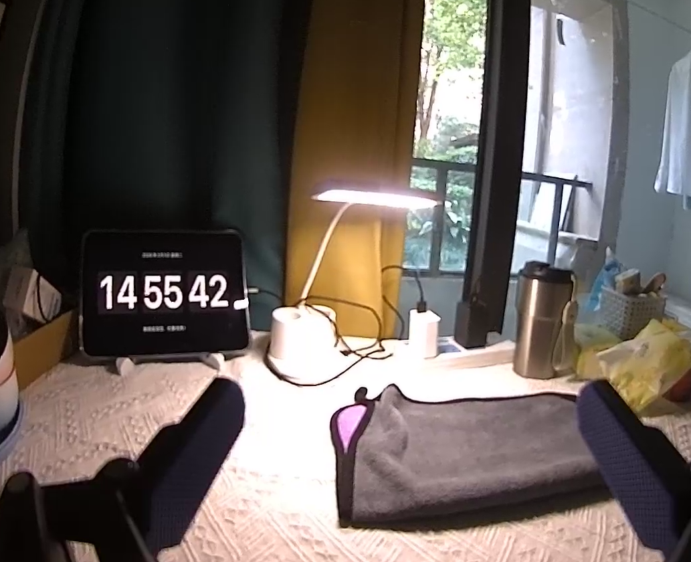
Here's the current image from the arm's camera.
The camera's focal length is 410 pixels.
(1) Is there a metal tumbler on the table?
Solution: Yes, with a black lid.
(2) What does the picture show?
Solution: A gripper reaches over a table with a folded cloth, a desk lamp, a screen showing the time and a tumbler, in front of curtains and a window.
(3) The tablet clock at pixel (x=164, y=302) is less than 40cm from camera, true?
Solution: No
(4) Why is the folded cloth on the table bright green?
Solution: The folded cloth is actually dark grey with black edging, not bright green.
(5) 50cm: is the grey towel at pixel (x=464, y=455) farther than that from the camera?
Solution: No
